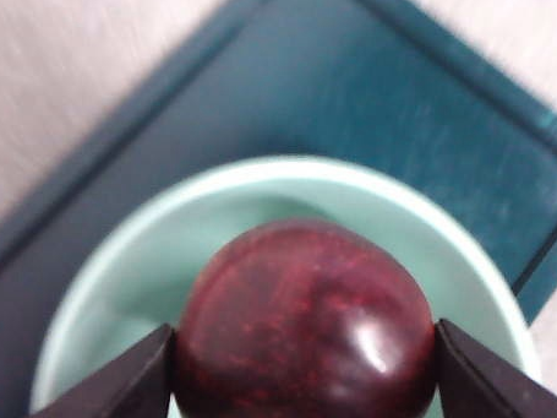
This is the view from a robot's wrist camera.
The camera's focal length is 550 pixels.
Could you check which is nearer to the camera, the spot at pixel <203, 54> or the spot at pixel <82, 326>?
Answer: the spot at pixel <82, 326>
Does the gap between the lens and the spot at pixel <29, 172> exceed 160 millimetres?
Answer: yep
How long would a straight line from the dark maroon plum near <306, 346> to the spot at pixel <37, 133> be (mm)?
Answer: 155 millimetres
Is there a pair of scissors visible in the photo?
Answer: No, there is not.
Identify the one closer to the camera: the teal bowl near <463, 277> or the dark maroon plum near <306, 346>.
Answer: the dark maroon plum
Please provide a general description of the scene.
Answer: A shiny, dark red rounded object is positioned over a pale green bowl, with dark gripper fingers on either side of it. Behind the bowl is a dark teal, straight-edged item resting on a light, blurry surface.
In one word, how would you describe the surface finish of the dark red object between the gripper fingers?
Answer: Glossy
